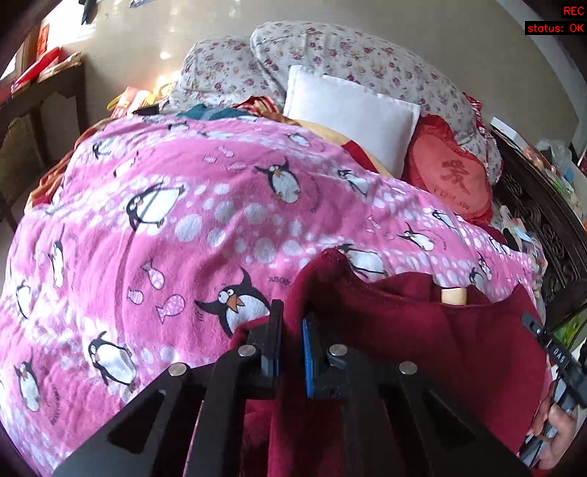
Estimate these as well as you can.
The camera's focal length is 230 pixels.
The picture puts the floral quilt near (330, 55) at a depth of 19.7 inches.
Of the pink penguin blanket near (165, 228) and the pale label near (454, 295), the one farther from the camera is the pale label.
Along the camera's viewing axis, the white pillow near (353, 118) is 19.8 inches out.
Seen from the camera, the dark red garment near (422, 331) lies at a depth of 5.6 inches.
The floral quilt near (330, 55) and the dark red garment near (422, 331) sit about 29.3 inches from each other.
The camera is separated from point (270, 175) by 8.3 inches.
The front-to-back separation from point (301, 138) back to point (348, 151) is 6.5 inches.
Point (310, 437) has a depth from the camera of 3.2 inches.
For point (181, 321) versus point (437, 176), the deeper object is point (437, 176).
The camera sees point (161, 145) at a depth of 8.3 inches.
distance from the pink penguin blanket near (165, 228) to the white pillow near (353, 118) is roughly 21.3 inches
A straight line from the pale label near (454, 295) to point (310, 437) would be 7.1 inches long.
